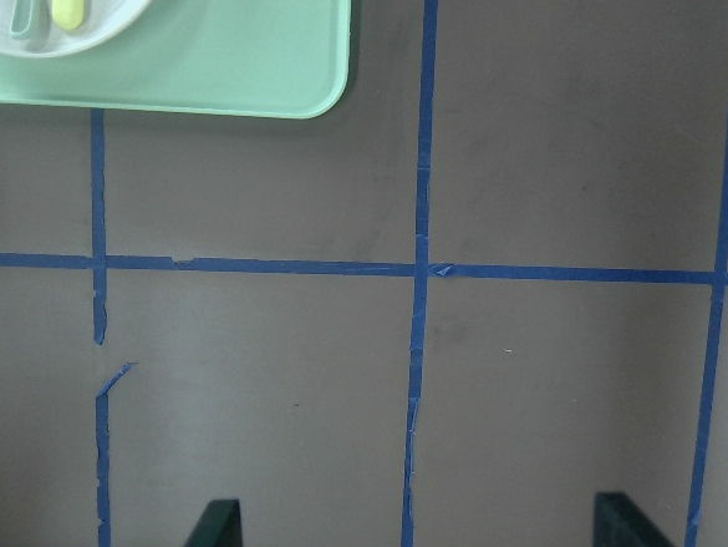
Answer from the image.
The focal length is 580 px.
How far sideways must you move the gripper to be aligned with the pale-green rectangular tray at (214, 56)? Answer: 0.127 meters left
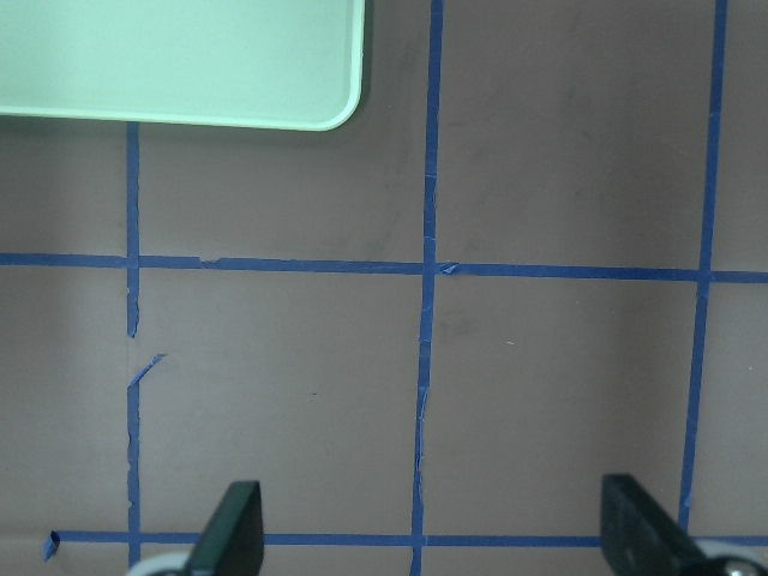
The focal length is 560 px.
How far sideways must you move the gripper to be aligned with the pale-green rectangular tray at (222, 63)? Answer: 0.145 meters left
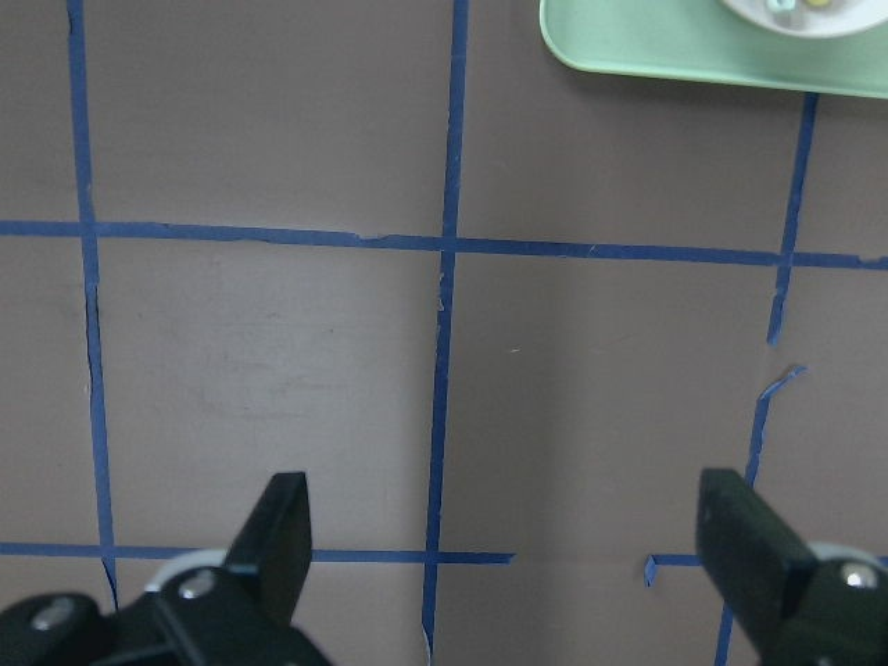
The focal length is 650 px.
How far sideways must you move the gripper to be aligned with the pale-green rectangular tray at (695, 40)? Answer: 0.138 meters right
